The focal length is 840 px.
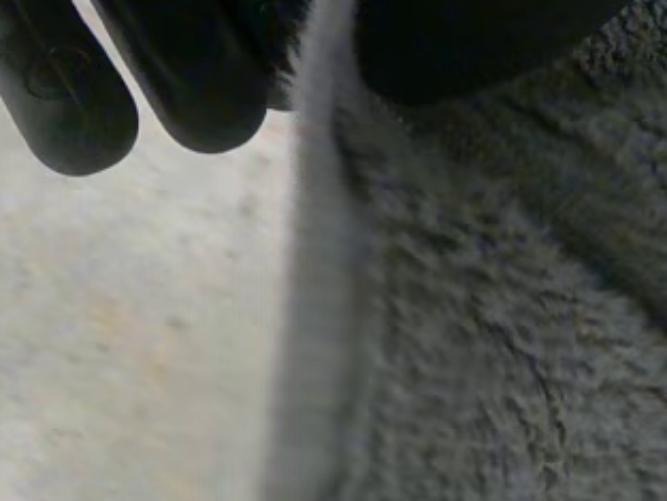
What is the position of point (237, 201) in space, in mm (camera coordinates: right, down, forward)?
(-79, -41, 690)

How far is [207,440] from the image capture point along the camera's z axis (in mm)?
623

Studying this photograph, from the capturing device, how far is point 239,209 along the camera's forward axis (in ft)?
2.251

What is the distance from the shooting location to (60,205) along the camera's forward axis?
0.719m

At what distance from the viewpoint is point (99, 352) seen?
663 mm

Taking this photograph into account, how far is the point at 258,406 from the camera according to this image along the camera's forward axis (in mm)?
629

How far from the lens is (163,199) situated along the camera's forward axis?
27.69 inches

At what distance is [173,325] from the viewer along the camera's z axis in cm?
66.2

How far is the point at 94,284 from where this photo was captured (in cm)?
68.3

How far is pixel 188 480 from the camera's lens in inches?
24.28
